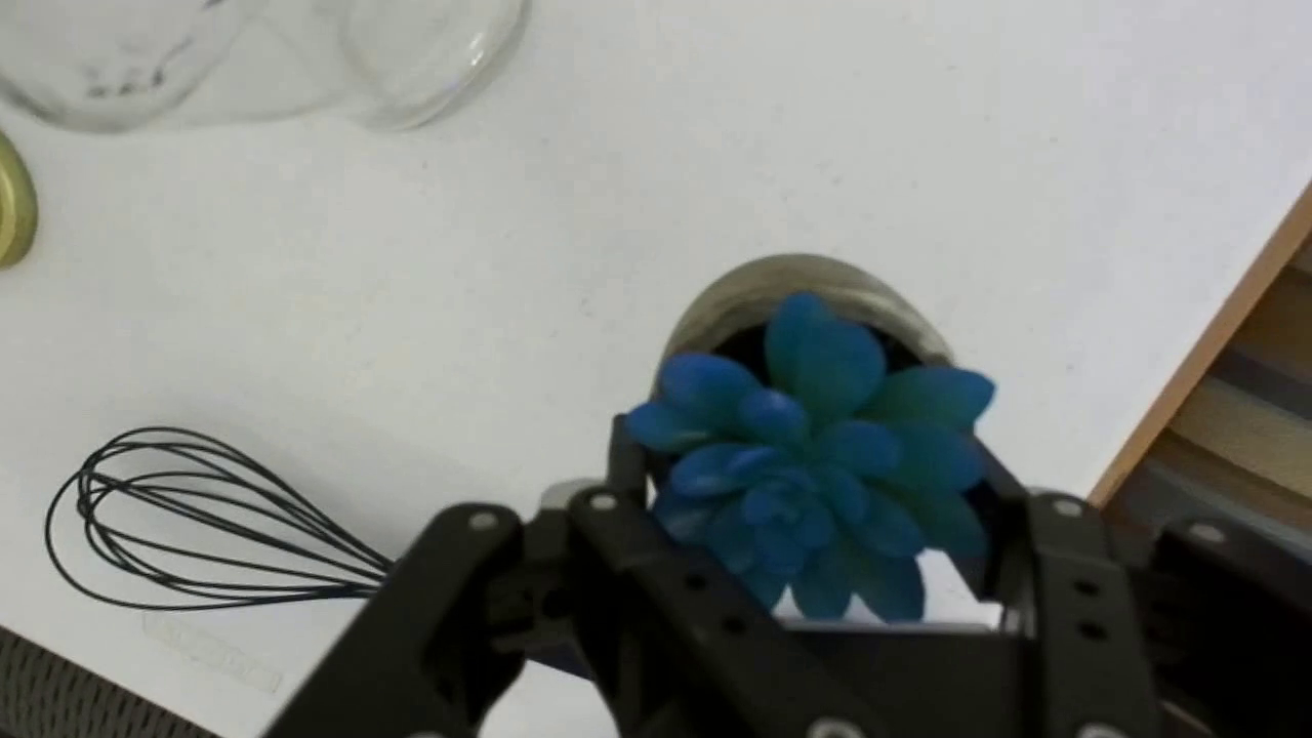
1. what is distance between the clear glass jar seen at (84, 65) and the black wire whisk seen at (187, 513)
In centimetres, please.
18.3 centimeters
